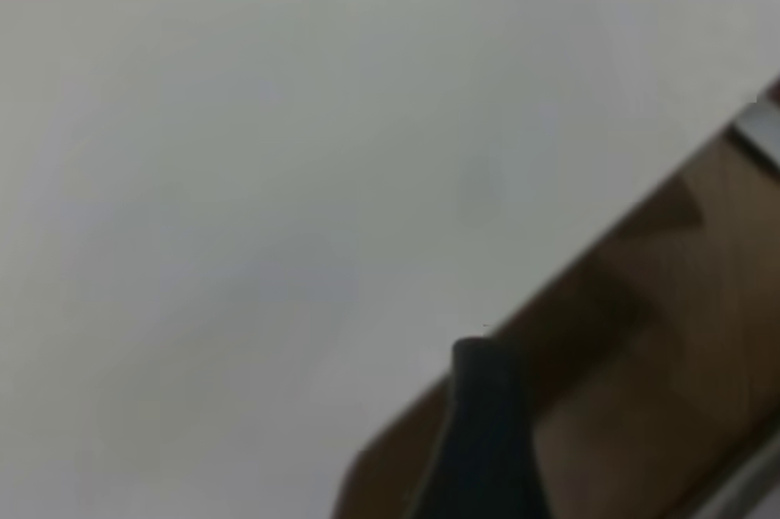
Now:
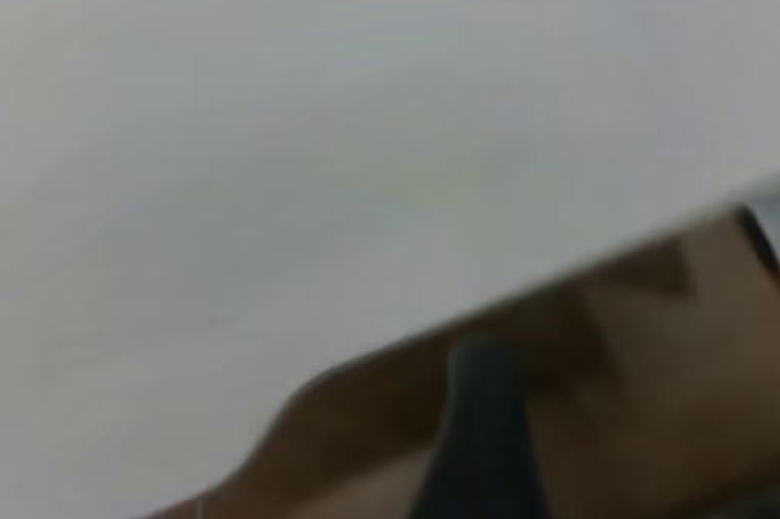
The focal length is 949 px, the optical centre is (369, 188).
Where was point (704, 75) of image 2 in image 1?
[598, 47]
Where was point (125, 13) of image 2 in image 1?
[55, 161]
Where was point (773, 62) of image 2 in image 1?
[656, 15]
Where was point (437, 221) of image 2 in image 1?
[399, 260]
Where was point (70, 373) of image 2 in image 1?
[108, 512]
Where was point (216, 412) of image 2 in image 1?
[253, 504]
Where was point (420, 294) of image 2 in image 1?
[405, 332]
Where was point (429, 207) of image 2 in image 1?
[388, 249]
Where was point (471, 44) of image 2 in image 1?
[380, 86]
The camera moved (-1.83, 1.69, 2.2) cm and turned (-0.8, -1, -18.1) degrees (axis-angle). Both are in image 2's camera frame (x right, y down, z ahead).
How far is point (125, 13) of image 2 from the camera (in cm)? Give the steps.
In image 1: (55, 161)
Lens distortion: small
With the camera's turn undone = (55, 161) rotated by (0.8, 1, 18.1) degrees = (98, 55)
Shift in y = 55 - 13 = 42 px
Pixels from centre = 55 - 188 = -133 px
Depth = (focal length * move down - pixels from centre * move ahead) / shift = (949 * 1.69 - (-133) * 2.2) / 42 = (1603.81 - (-292.6)) / 42 = 1896.41 / 42 = 45.2 cm
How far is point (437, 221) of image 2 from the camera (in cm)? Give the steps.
In image 1: (399, 260)
Lens distortion: small
With the camera's turn undone = (399, 260) rotated by (0.8, 1, 18.1) degrees = (394, 255)
Shift in x = 394 - 437 = -43 px
Pixels from centre = 394 - 369 = 25 px
Depth = (focal length * move right - pixels from centre * move ahead) / shift = (949 * (-1.83) - 25 * 2.2) / (-43) = (-1736.67 - 55) / (-43) = -1791.67 / (-43) = 41.7 cm
